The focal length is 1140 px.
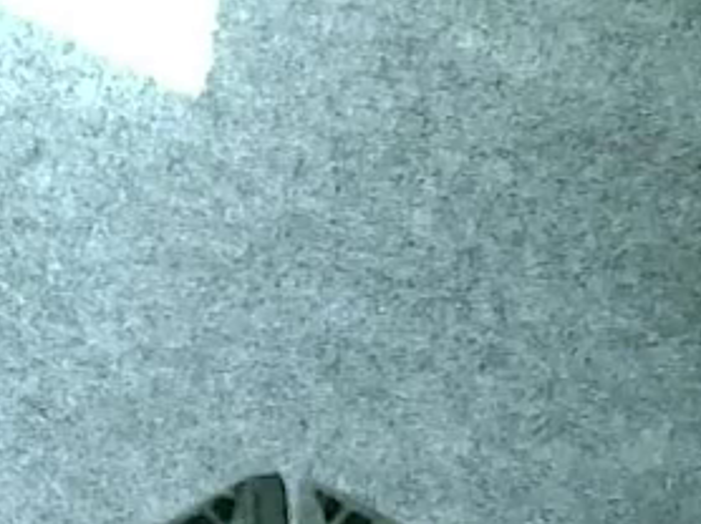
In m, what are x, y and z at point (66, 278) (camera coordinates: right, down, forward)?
(-0.067, 0.004, 0.270)

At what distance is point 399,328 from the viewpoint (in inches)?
10.22

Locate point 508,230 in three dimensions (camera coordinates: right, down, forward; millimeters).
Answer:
(35, -7, 256)

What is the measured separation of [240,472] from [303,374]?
0.090 ft

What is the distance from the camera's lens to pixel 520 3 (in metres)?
0.256

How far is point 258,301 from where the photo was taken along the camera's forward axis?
264mm

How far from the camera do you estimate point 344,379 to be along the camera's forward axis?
10.28 inches

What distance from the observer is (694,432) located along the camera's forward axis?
0.251 meters

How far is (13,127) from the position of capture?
0.272 m

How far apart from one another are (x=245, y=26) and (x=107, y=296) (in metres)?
0.070

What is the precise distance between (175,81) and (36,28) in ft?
0.118

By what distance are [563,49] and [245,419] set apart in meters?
0.110

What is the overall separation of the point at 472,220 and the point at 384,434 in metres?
0.053

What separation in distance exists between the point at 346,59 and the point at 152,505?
113 millimetres

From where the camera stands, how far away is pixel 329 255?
262mm

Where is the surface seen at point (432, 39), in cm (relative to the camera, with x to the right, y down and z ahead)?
(1.8, -5.0, 25.8)

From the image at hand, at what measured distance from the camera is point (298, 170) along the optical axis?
10.33 inches

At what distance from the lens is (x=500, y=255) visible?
256mm
